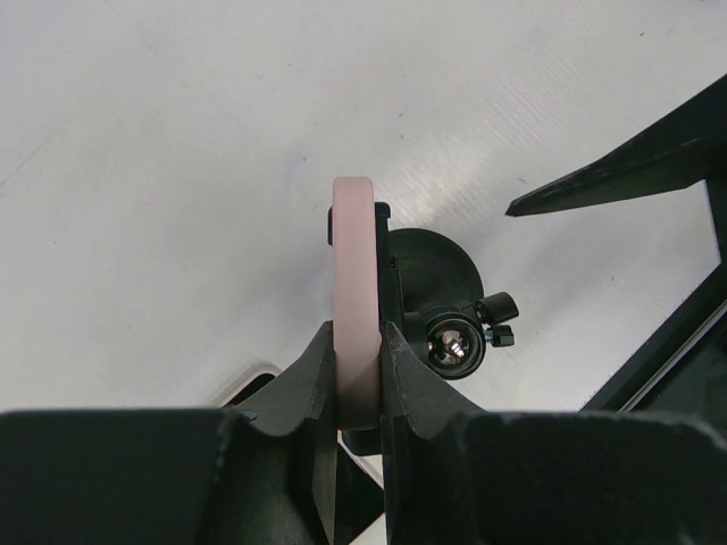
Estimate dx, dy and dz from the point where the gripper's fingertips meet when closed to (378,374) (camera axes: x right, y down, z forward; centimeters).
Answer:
(0.5, 0.8, -3.3)

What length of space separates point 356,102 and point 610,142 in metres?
0.208

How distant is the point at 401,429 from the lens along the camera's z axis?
0.063 m

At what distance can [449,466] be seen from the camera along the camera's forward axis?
42 millimetres

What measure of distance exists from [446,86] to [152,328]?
29.4 cm

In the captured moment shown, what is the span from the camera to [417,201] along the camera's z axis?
1.142 feet

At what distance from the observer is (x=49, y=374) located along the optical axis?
33.3 centimetres

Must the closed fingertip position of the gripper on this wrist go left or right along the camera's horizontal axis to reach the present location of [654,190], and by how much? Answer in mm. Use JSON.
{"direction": "right", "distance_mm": 116}

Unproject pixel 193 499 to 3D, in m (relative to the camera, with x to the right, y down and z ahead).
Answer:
(-0.012, 0.015, 0.031)

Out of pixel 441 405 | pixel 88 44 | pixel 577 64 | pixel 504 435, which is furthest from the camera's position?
pixel 577 64

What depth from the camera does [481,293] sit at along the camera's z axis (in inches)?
13.65

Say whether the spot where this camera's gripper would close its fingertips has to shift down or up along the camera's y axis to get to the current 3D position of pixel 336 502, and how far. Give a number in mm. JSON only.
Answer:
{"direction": "down", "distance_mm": 155}

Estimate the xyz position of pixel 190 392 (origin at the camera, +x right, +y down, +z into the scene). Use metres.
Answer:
(-0.135, 0.086, 0.341)

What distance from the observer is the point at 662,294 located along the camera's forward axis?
0.365m

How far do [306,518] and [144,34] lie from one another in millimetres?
376

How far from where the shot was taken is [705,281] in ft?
1.203

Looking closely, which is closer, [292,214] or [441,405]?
[441,405]

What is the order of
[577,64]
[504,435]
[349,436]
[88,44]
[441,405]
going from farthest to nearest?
[577,64] → [88,44] → [349,436] → [441,405] → [504,435]

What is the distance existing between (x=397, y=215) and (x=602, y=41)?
21.8 cm

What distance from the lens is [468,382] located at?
35.6cm

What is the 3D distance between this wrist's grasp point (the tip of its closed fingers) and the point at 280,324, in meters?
0.206

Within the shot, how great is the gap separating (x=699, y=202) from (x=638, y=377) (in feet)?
0.502

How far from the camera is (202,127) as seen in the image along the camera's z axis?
33.5 cm

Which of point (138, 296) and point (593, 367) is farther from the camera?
point (593, 367)

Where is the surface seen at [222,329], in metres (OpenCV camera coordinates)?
(-0.111, 0.038, 0.341)

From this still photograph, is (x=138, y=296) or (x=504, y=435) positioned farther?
(x=138, y=296)

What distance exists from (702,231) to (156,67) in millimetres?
454
